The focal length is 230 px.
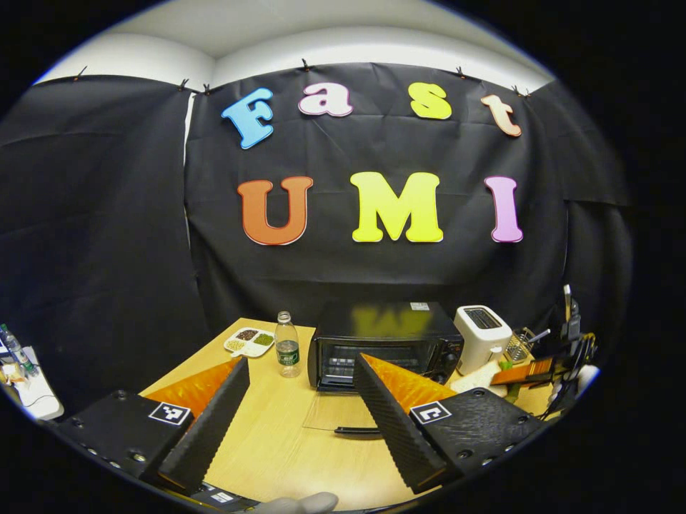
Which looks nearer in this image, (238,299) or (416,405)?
(416,405)

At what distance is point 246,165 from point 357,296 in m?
0.722

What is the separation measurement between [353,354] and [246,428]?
0.344 metres

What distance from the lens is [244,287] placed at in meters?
0.849

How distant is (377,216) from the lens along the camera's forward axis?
2.686 ft

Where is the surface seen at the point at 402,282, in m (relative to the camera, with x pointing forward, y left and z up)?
(0.816, -0.222, -0.104)

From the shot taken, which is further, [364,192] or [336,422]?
[364,192]

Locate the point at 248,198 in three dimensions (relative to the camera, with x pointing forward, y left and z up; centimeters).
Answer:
(79.7, 35.7, 26.3)

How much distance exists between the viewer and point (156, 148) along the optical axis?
21.37 inches

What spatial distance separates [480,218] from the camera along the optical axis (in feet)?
2.494

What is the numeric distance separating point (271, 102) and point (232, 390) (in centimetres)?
106.1

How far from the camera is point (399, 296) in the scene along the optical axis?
82.0cm

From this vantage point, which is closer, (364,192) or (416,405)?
(416,405)

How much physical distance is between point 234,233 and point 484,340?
0.914 meters

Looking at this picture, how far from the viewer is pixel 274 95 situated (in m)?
0.709

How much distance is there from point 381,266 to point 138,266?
885 mm

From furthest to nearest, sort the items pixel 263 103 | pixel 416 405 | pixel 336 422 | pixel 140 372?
pixel 263 103 > pixel 140 372 > pixel 336 422 > pixel 416 405

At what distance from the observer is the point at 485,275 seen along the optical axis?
77.6 centimetres

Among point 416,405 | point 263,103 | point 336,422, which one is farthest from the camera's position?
point 263,103

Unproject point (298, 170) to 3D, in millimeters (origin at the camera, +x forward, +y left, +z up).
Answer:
(792, 157, 374)

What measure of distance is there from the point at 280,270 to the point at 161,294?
0.488 meters

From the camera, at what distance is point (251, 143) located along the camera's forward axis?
2.483 feet

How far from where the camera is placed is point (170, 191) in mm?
647
